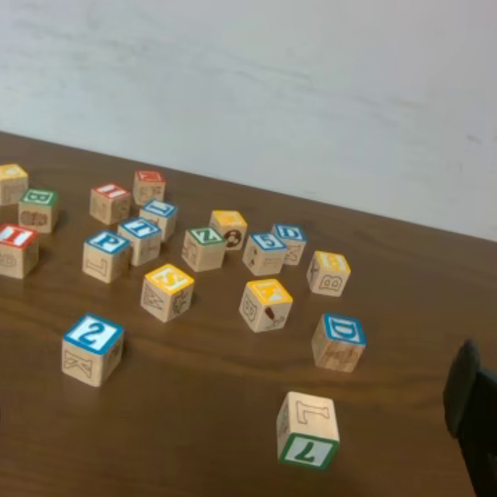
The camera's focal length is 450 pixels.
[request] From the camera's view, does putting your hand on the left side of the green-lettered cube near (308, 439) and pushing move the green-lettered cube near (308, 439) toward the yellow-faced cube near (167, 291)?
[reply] no
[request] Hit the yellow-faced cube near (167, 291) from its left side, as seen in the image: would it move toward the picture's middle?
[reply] yes
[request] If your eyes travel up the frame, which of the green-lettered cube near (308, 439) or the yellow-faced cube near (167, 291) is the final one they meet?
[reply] the yellow-faced cube
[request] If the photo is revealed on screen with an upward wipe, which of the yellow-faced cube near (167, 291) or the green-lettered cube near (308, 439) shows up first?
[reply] the green-lettered cube
